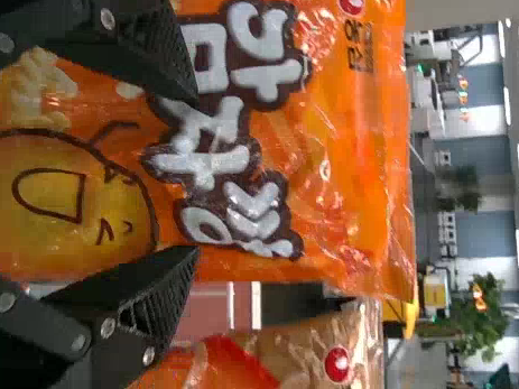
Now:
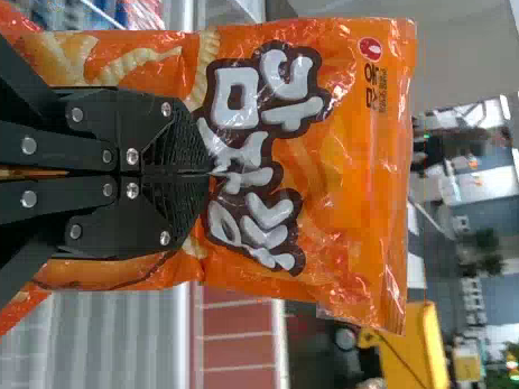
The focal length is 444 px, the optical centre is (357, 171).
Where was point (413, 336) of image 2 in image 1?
hidden
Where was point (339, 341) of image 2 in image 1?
hidden
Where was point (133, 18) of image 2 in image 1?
out of view
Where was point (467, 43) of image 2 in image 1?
out of view
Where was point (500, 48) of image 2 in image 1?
out of view
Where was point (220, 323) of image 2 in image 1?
hidden
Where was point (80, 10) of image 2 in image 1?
out of view
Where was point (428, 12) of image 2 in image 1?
out of view
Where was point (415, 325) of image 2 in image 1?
hidden
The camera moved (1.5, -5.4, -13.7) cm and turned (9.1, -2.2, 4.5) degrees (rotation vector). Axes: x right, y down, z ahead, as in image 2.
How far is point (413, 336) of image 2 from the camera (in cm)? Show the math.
In image 1: hidden, so can't triangulate
Estimated depth ≈ 302.5 cm
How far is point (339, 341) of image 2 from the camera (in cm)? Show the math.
In image 1: hidden, so can't triangulate
Estimated depth ≈ 309.8 cm
